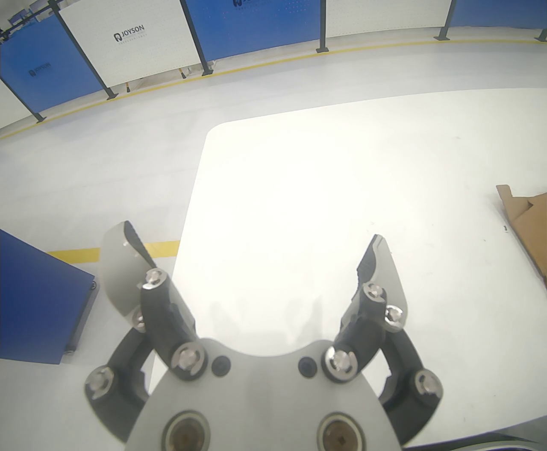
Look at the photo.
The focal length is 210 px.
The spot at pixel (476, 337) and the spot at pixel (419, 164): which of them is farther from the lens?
The spot at pixel (419, 164).
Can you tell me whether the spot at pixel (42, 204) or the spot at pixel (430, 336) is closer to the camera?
The spot at pixel (430, 336).
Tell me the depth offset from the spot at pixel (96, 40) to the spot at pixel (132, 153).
-1.3 ft.
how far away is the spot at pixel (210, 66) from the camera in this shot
9.0 ft.
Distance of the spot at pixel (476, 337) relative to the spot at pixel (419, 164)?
0.9 ft.
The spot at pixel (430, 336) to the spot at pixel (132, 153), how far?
7.7 ft.
